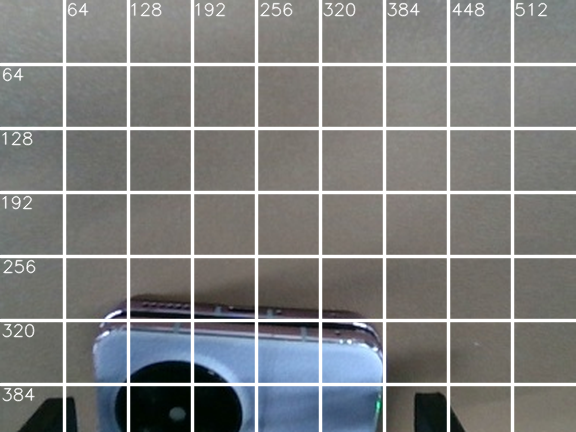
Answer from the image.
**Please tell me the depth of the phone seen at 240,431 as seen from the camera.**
About 14.6 cm

